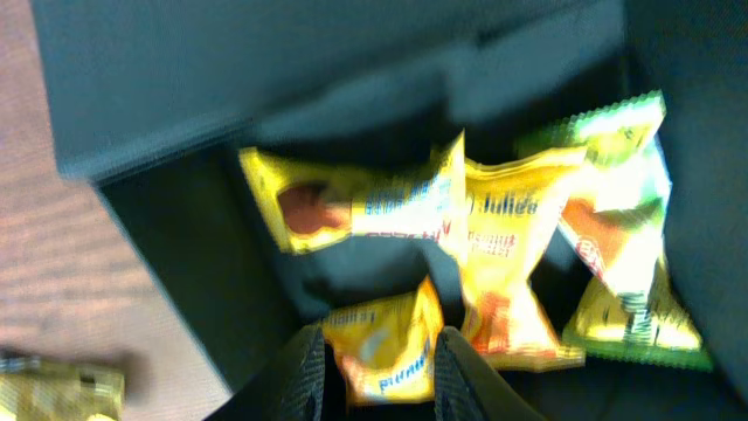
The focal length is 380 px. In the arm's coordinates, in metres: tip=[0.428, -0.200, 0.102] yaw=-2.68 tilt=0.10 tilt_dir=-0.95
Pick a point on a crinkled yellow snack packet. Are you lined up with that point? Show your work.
Crinkled yellow snack packet: pixel (323, 202)
Going straight down, the gripper lands at: (377, 238)
Error right in the image ~ -0.023 m
Error up in the image ~ 0.012 m
Image right, in the arm's axes = (cos(yaw), sin(yaw)) = (cos(-2.68), sin(-2.68)) = (-0.895, -0.445)
Image up, in the arm's axes = (-sin(yaw), cos(yaw)) = (0.445, -0.895)
Move = error right * image right + error up * image up = -0.023 * (-0.895, -0.445) + 0.012 * (0.445, -0.895) = (0.026, -0.001) m
New position = tip + move = (0.428, -0.200) + (0.026, -0.001) = (0.454, -0.201) m
Distance to move = sqrt(0.026**2 + (-0.001)**2) = 0.026 m
Lined up (within 0.02 m)? 0.026 >= 0.02, so no
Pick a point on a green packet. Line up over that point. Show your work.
Green packet: pixel (648, 335)
Going straight down, the gripper lands at: (377, 238)
Error right in the image ~ 0.118 m
Error up in the image ~ -0.041 m
Image right, in the arm's axes = (cos(yaw), sin(yaw)) = (cos(-2.68), sin(-2.68)) = (-0.895, -0.445)
Image up, in the arm's axes = (-sin(yaw), cos(yaw)) = (0.445, -0.895)
Move = error right * image right + error up * image up = 0.118 * (-0.895, -0.445) + (-0.041) * (0.445, -0.895) = (-0.124, -0.016) m
New position = tip + move = (0.428, -0.200) + (-0.124, -0.016) = (0.304, -0.216) m
Distance to move = sqrt((-0.124)**2 + (-0.016)**2) = 0.125 m
Lined up before moving (within 0.02 m)? 0.125 >= 0.02, so no
